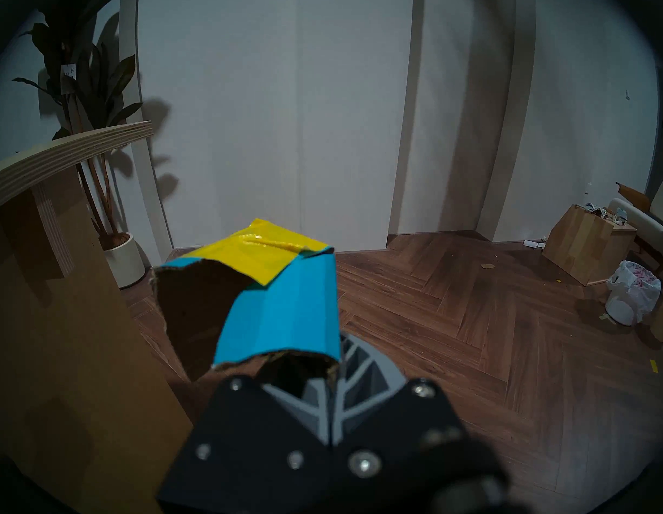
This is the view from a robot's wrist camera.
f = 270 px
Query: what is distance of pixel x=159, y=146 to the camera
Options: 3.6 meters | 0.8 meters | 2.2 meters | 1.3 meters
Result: 1.3 meters
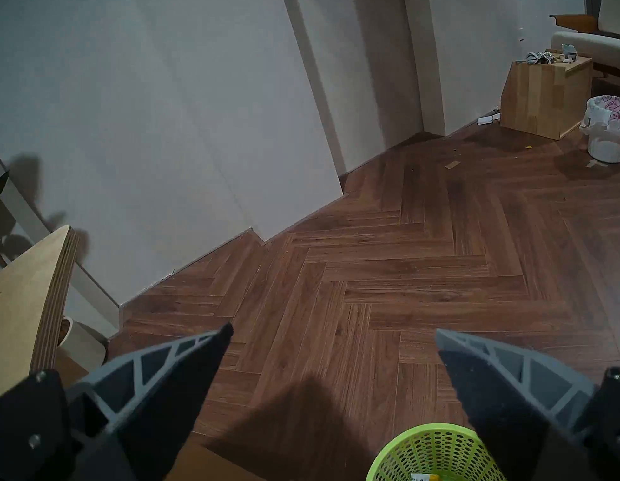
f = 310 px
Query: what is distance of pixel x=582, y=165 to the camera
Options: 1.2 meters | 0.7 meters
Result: 1.2 meters
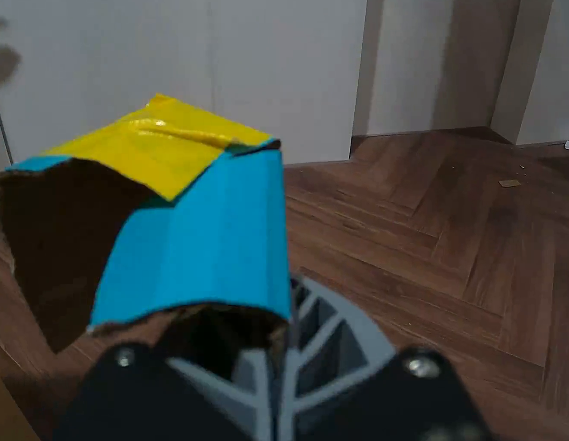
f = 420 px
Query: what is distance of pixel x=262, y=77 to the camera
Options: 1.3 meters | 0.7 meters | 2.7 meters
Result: 1.3 meters
